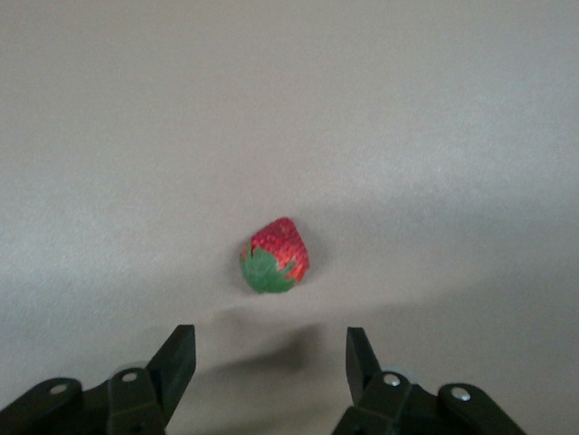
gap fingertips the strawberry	45 mm
